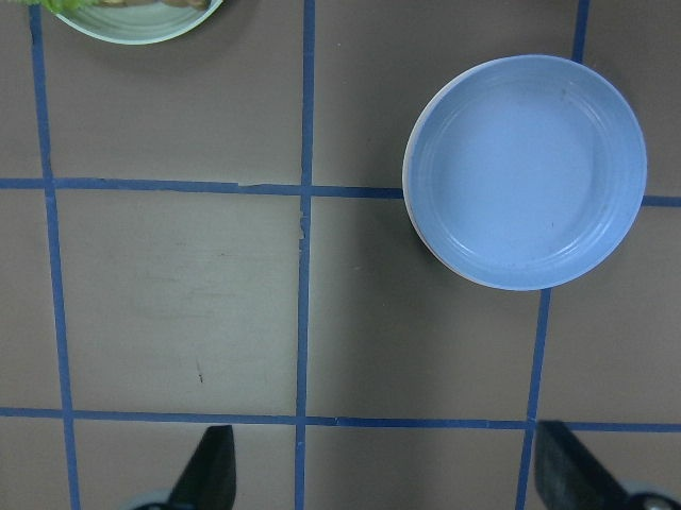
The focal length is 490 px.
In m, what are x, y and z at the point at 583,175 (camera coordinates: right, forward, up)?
(0.224, 0.460, 0.076)

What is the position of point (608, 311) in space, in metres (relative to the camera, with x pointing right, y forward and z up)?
(0.267, 0.497, -0.055)

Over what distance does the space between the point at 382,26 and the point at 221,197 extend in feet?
0.700

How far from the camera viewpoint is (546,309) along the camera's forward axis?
49.6 centimetres

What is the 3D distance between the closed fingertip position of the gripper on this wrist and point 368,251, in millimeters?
327

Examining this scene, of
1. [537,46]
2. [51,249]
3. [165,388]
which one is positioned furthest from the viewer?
[165,388]

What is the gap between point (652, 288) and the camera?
0.493m

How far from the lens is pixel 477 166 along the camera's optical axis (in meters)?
0.458

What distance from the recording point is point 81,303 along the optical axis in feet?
1.600

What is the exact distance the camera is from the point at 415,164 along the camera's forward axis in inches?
17.47

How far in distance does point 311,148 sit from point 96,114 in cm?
19.9

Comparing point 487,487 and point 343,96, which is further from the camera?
point 487,487

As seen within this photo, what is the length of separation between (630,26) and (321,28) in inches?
10.93

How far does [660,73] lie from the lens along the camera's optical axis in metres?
0.451

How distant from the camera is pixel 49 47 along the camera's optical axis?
0.440m

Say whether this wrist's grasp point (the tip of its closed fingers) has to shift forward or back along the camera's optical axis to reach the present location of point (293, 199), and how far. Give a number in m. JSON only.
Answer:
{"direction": "forward", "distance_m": 0.308}

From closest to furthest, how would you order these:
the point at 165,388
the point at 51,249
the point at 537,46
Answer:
the point at 537,46, the point at 51,249, the point at 165,388

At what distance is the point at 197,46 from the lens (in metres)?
0.441

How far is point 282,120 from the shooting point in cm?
45.4

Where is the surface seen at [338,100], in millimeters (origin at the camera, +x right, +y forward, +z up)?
(-4, 452, 144)

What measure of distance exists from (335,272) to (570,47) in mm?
299

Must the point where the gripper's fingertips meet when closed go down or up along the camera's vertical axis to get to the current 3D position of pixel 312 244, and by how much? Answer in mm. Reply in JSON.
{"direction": "up", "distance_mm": 69}

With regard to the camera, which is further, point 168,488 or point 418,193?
point 168,488

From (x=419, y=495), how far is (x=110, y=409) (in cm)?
34.1

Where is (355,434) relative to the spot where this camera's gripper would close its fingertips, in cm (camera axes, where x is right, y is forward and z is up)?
(0.1, 36.0, -12.9)

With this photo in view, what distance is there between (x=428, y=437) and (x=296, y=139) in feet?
1.097

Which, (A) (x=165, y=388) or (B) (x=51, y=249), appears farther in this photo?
(A) (x=165, y=388)
